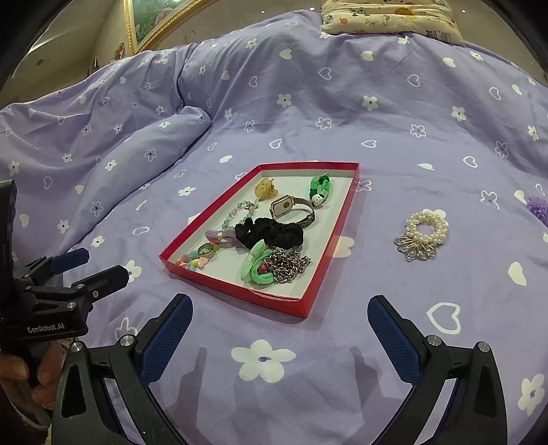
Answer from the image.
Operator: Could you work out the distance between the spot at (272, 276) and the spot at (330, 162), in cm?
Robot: approx 25.2 cm
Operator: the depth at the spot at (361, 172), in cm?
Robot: Roughly 35.8 cm.
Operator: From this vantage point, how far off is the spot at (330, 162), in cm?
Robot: That's 36.3 cm.
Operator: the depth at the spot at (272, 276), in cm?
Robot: I'd say 21.2 cm.
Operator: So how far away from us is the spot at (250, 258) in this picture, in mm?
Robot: 211 mm or so.
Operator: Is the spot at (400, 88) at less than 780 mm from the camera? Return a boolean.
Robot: true
